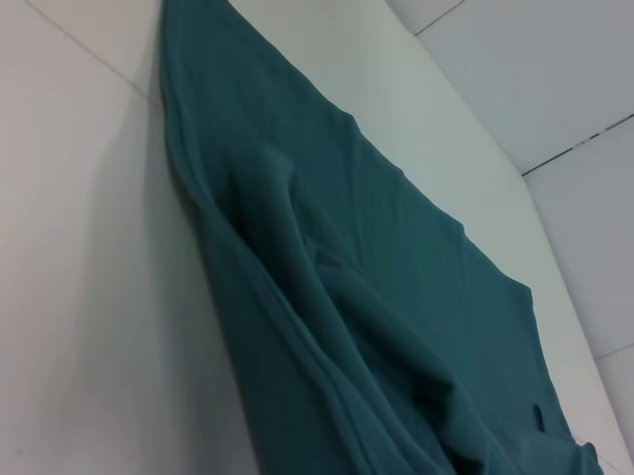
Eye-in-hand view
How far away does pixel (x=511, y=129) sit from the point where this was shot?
104.9 centimetres
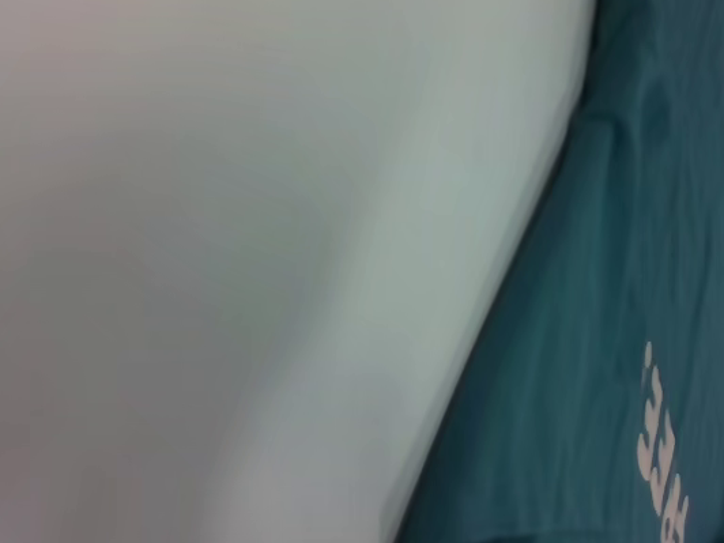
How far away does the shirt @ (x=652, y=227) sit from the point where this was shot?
39.8 centimetres
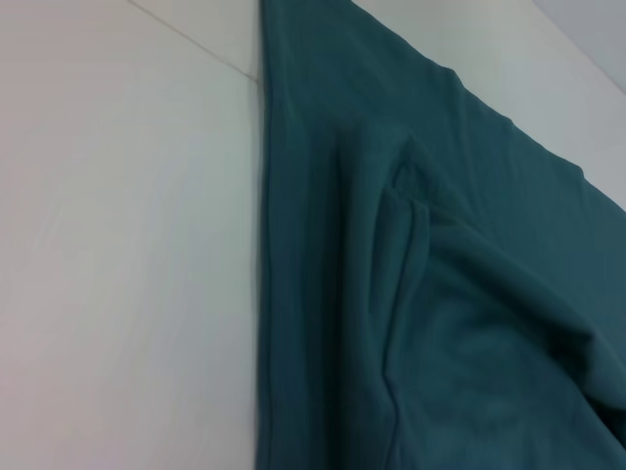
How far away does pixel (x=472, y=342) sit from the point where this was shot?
30.5 centimetres
